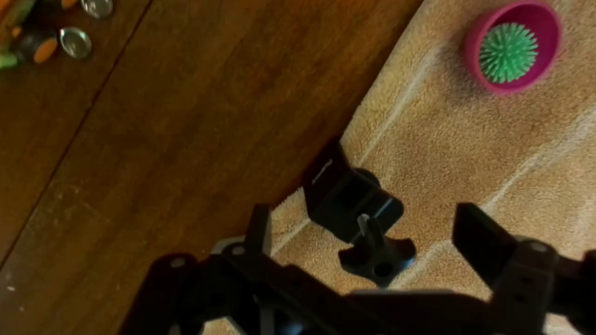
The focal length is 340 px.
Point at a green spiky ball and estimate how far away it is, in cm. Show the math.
Pixel: (509, 52)
Opposite edges: (508, 23), (508, 82)
Apparent size = 82 - 23 = 59 px
Physical size ≈ 3.7 cm
Depth = focal length · physical size / apparent size = 340 · 3.7 / 59 = 21.3 cm
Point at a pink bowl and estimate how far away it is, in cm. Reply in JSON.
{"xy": [551, 42], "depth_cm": 22.3}
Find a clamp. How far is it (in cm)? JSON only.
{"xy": [347, 200], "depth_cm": 23.2}
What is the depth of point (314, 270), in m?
0.335
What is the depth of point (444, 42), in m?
0.249
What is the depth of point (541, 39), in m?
0.224
